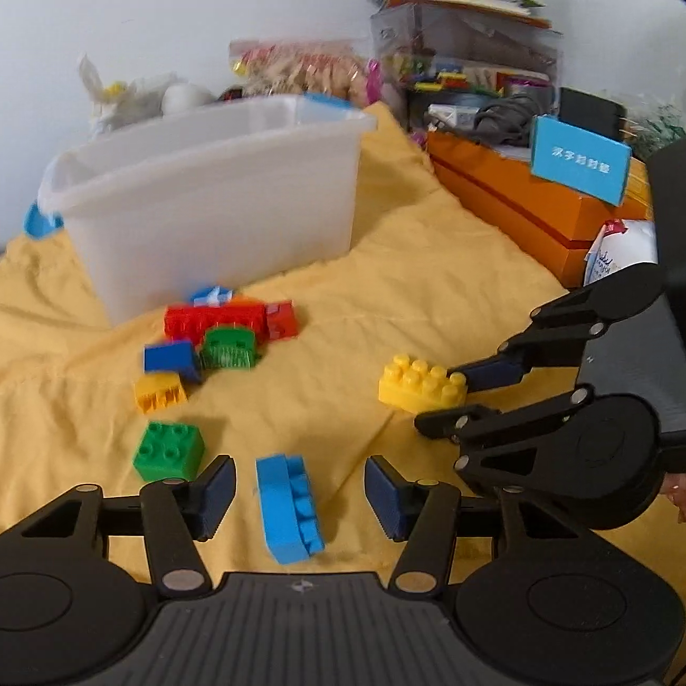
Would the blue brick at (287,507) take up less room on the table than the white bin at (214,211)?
Yes.
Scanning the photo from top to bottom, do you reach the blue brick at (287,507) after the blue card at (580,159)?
Yes.
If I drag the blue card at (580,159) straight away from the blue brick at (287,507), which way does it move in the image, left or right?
Right.
